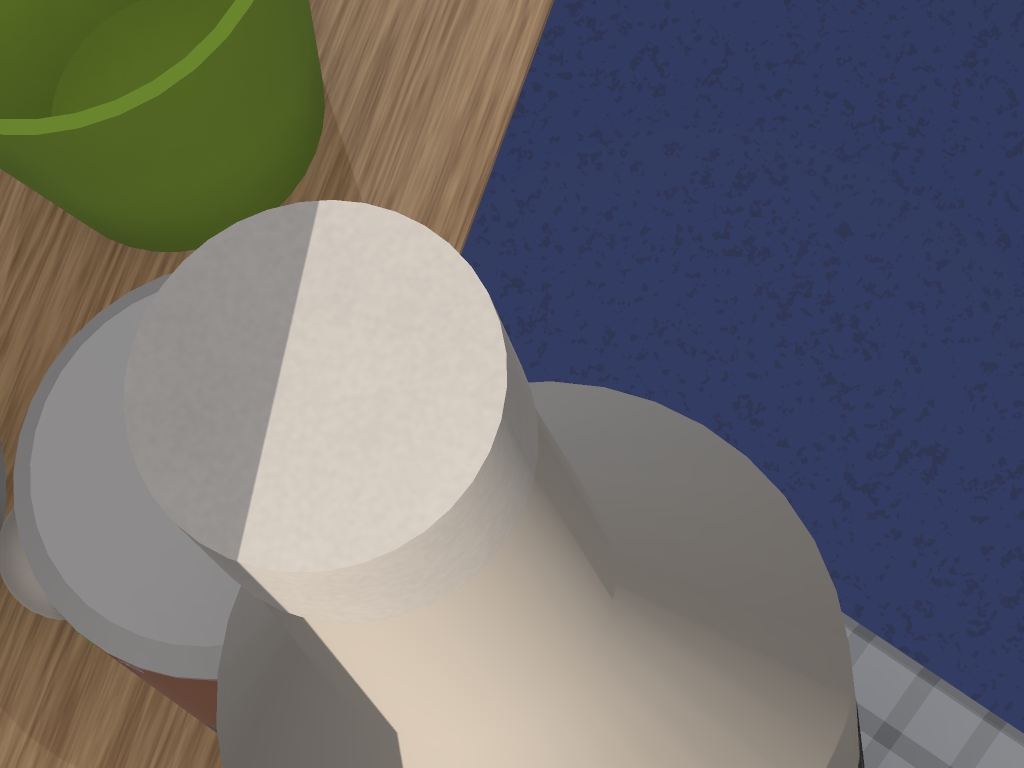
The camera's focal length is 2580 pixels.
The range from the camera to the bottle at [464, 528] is 19.8 centimetres.
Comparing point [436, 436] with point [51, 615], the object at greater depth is point [51, 615].
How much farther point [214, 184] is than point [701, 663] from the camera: 22.9 centimetres.
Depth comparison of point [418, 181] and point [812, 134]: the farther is point [812, 134].
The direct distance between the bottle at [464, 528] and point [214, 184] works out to 30.9 centimetres.
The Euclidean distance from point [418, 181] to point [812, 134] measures 74.9 centimetres.
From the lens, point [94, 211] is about 50.2 centimetres away.
